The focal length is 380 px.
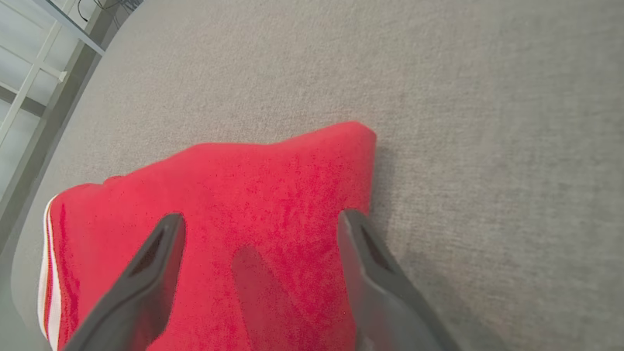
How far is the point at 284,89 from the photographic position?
21.4 cm

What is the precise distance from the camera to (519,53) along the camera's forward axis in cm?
13.8

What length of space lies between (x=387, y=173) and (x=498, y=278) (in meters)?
0.052

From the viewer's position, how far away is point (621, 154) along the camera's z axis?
0.110m

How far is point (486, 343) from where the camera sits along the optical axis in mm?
113

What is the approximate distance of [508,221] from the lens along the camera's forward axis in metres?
0.120

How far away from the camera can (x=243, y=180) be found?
14.1 cm

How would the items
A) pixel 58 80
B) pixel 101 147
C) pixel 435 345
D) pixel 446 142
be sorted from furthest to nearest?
pixel 58 80
pixel 101 147
pixel 446 142
pixel 435 345

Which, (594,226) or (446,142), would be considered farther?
(446,142)

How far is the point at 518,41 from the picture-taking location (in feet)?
0.461

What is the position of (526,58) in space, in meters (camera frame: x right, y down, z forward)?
(0.071, -0.039, 0.136)

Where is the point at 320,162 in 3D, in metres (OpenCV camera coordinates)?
(0.002, -0.004, 0.127)

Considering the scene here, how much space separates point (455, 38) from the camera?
15.7cm

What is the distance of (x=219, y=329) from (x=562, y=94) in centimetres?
13.2

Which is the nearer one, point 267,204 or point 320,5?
point 267,204

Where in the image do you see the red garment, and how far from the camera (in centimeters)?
(243, 228), 13.5 centimeters

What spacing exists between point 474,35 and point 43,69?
1.681 m
